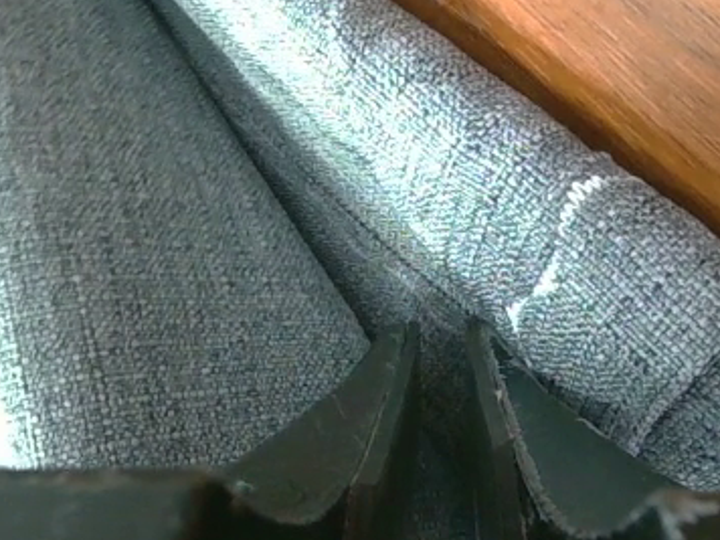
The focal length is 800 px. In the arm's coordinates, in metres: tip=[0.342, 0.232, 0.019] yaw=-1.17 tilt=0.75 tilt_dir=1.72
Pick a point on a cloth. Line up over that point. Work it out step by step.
Cloth: at (227, 168)
Going straight down, the gripper lands at: (481, 306)
Gap right in the image ~ -0.043 m
Gap up in the image ~ 0.025 m
Image right, in the arm's axes = (cos(yaw), sin(yaw)) = (cos(-1.17), sin(-1.17)) = (0.390, -0.921)
Image up, in the arm's axes = (-sin(yaw), cos(yaw)) = (0.921, 0.390)
Move = gap right * image right + gap up * image up = -0.043 * (0.390, -0.921) + 0.025 * (0.921, 0.390) = (0.006, 0.049) m
New position = tip + move = (0.342, 0.232) + (0.006, 0.049) = (0.348, 0.281) m
Length of the move = sqrt(0.006**2 + 0.049**2) = 0.049 m
Lined up before moving (within 0.02 m)? 0.049 >= 0.02, so no
